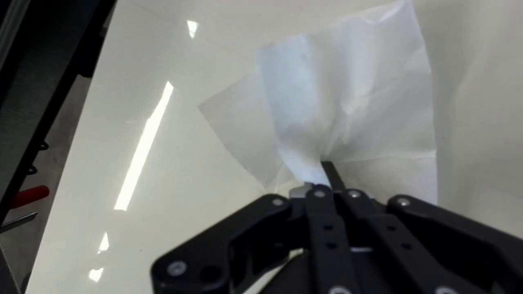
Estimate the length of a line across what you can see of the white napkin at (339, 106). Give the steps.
True size ≈ 13.1 cm
Edges: (203, 114), (432, 101)
Size in the image = √((432 - 203)² + (114 - 101)²) = 229 px
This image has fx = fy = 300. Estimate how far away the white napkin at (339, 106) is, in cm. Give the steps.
Distance from the camera = focal length · true size / size in the image = 300 · 13.1 / 229 = 17.2 cm
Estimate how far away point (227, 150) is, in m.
0.192
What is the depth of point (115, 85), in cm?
20.3
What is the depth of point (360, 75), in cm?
16.0
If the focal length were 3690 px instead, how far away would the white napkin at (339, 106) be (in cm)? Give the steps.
Distance from the camera = focal length · true size / size in the image = 3690 · 13.1 / 229 = 211.1 cm
